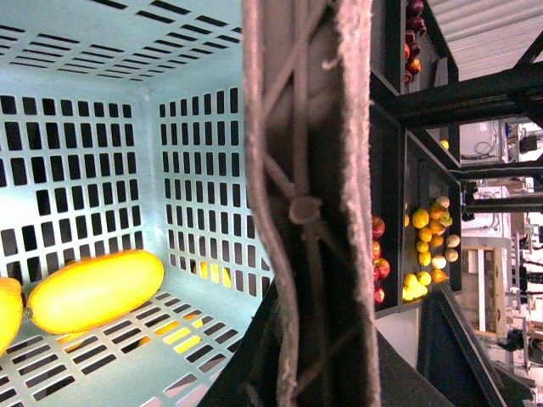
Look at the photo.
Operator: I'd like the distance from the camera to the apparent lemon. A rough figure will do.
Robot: Its depth is about 11 inches.
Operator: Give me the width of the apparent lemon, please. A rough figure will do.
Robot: Somewhere near 2 inches.
